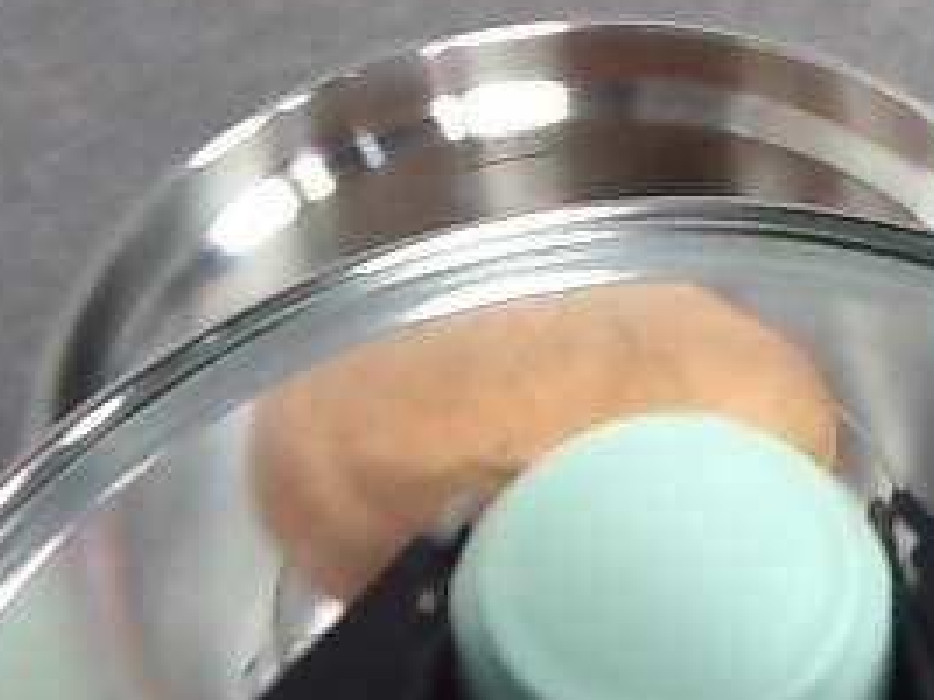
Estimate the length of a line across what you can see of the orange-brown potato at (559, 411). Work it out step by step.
Physical span: about 6.4 cm
Edges: (255, 496), (795, 346)
Apparent span = sqrt((795 - 255)^2 + (496 - 346)^2) = 560 px
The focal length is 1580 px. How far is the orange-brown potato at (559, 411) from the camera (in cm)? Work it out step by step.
Depth = focal length * physical span / apparent span = 1580 * 6.4 / 560 = 18.1 cm
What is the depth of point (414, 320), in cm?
18.3
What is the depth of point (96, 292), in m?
0.244
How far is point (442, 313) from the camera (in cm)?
18.4
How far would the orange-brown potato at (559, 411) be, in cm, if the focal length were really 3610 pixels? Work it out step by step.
Depth = focal length * physical span / apparent span = 3610 * 6.4 / 560 = 41.3 cm
